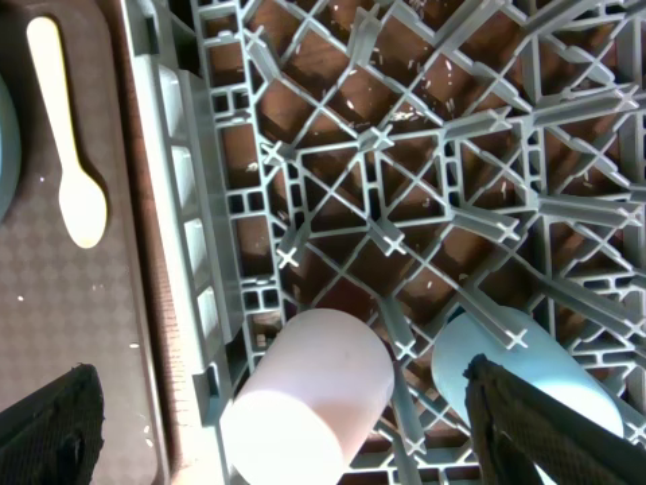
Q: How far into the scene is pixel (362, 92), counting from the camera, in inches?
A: 11.4 in
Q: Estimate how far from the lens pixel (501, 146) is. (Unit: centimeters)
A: 28.4 cm
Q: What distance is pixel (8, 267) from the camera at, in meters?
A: 0.311 m
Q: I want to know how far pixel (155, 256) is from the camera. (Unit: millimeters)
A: 309 mm
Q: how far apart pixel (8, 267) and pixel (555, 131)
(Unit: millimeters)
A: 392 mm
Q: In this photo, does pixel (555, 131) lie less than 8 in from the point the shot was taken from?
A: No
